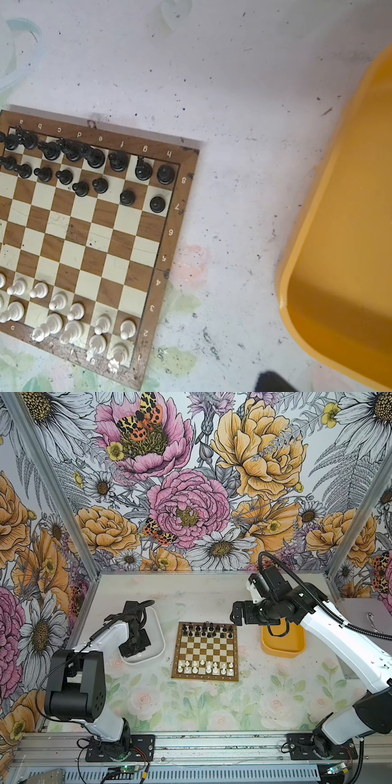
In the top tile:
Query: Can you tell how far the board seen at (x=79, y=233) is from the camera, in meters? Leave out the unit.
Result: 0.311
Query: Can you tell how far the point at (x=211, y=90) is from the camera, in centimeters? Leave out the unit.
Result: 34.2
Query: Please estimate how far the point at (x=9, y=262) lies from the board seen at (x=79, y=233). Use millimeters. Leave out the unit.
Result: 94
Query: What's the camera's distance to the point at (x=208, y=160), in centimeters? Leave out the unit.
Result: 33.5
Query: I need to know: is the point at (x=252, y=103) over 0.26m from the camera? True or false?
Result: true
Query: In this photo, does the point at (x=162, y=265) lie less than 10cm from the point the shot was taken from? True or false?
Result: false
